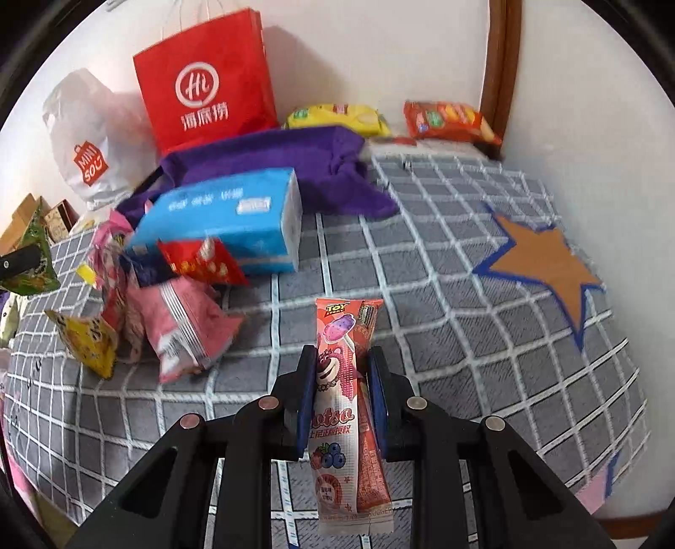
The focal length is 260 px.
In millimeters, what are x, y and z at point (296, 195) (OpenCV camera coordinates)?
(-42, -84, 226)

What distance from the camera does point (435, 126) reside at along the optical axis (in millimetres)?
396

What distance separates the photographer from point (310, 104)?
43.8 cm

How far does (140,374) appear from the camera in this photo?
5.92 inches

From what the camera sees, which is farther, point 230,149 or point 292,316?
point 230,149

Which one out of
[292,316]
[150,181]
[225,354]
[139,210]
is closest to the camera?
[225,354]

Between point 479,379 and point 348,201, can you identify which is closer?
point 479,379

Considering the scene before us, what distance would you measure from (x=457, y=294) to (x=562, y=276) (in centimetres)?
13.2

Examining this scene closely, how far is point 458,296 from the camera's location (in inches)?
7.44

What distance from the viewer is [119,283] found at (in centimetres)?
16.0

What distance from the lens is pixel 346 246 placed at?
0.754 ft

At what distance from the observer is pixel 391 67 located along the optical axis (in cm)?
38.1

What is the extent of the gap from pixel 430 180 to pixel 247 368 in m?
0.292

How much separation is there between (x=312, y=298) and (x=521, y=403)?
0.173m

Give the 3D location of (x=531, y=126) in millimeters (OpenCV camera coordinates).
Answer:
(376, -321, 340)

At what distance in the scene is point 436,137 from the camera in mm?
412

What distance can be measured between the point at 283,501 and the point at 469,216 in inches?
11.91

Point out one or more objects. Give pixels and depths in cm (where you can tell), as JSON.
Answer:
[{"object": "pink bag", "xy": [181, 325], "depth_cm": 14.1}, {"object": "bedspread", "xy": [464, 338], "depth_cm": 16.3}, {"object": "blue tissue pack", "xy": [228, 219], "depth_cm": 17.5}, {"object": "long pink Lotso candy packet", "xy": [341, 401], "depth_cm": 9.5}, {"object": "red packet", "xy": [198, 262], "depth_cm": 16.1}, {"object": "yellow bag", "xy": [86, 338]}]
